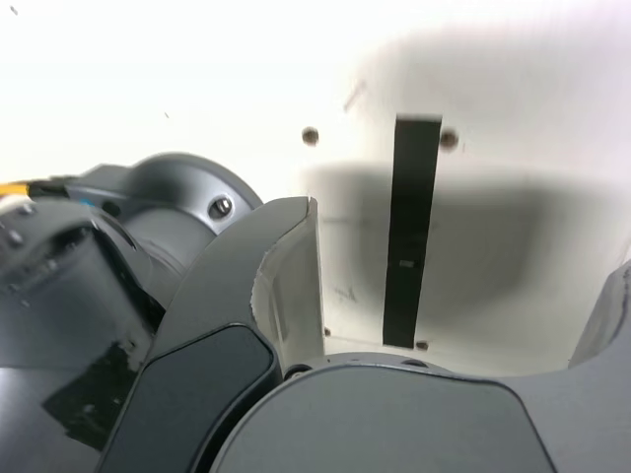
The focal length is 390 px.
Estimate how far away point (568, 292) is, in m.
0.20
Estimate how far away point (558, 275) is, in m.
0.20
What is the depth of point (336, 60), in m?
0.17
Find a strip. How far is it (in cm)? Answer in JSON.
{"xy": [417, 137], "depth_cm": 17.7}
